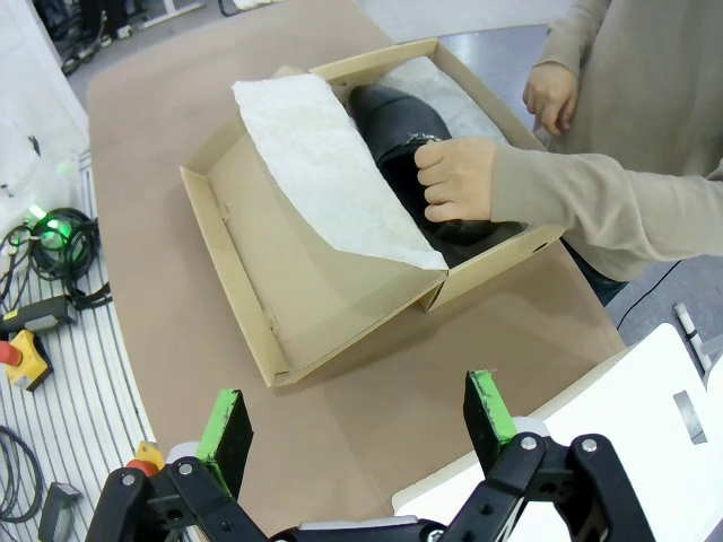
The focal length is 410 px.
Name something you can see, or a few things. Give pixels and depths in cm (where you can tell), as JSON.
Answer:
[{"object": "tissue", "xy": [329, 171]}, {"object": "bin", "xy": [634, 417], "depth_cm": 35.2}]

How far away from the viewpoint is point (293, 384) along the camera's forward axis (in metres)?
0.59

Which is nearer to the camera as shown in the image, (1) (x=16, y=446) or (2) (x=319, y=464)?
(2) (x=319, y=464)

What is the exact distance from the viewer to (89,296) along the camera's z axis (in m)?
1.02

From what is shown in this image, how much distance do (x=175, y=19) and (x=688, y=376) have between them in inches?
119.40

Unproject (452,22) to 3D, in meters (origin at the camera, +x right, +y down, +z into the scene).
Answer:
(0.500, -1.349, 1.788)

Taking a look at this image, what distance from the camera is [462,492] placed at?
1.245 ft

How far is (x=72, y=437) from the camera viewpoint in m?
0.89

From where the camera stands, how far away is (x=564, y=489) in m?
0.09

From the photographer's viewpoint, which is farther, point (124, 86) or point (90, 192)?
point (90, 192)

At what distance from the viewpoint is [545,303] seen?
22.50 inches

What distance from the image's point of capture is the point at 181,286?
685 mm

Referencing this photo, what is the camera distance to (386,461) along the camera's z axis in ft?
1.73

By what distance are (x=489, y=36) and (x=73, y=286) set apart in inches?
81.84

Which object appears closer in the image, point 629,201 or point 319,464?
point 629,201

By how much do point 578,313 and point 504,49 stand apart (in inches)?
66.55

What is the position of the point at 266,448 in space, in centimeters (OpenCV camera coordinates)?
(-12.9, 23.9, 55.6)

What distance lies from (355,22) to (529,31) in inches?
54.13
